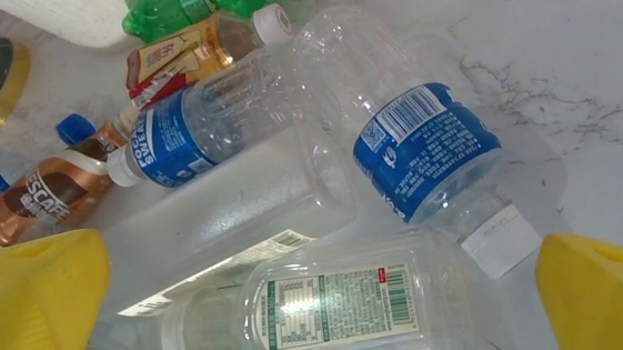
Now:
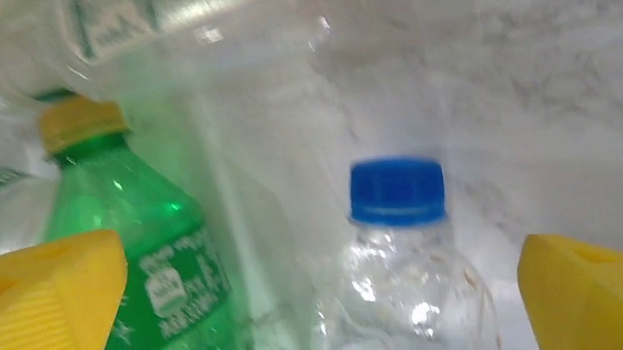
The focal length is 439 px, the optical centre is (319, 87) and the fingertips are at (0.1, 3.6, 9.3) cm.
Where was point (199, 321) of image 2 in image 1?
out of view
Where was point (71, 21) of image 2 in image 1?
[265, 318]
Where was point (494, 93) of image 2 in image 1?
out of view
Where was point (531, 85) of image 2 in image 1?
out of view
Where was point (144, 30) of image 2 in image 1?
[318, 339]
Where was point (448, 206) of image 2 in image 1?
out of view
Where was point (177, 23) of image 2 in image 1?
[342, 339]
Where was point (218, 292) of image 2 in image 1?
out of view
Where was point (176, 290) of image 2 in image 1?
out of view
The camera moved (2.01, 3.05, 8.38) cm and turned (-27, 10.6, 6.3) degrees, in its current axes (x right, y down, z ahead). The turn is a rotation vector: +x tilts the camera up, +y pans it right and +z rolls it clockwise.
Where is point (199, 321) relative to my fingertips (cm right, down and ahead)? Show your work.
In image 1: out of view, so can't triangulate
Estimated depth ≈ 15.2 cm
Right of the camera = (x − centre x) × depth ÷ focal length = (199 − 319) × 15.2 ÷ 439 = -4.2 cm
Down from the camera = (y − centre y) × depth ÷ focal length = (321 − 87) × 15.2 ÷ 439 = 8.1 cm
From the fingertips = (right, down, depth) − fingertips = (-4.2, 8.1, 15.2) − (0.1, 3.6, 9.3) = (-4.3, 4.5, 5.9) cm
Between the fingers? no
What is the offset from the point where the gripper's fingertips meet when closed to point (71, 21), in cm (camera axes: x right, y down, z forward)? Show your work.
In image 1: (265, 318)
Lens distortion: small
Corrected for the turn = (265, 318) rotated by (27, -10.6, -6.3) degrees = (203, 104)
Parallax in x = 203 − 71 = 132 px
Pixels from centre = 203 − 319 = -116 px
Depth = (focal length × move right − pixels from centre × move ahead) ÷ parallax = (439 × 2.01 − (-116) × 8.38) ÷ 132 = (882.39 − (-972.08)) ÷ 132 = 1854.47 ÷ 132 = 14.0 cm
Right of the camera = (x − centre x) × depth ÷ focal length = (71 − 319) × 14.0 ÷ 439 = -7.9 cm
Down from the camera = (y − centre y) × depth ÷ focal length = (21 − 87) × 14.0 ÷ 439 = -2.1 cm
From the fingertips = (right, down, depth) − fingertips = (-7.9, -2.1, 14.0) − (0.1, 3.6, 9.3) = (-8.0, -5.7, 4.7) cm
Between the fingers? no
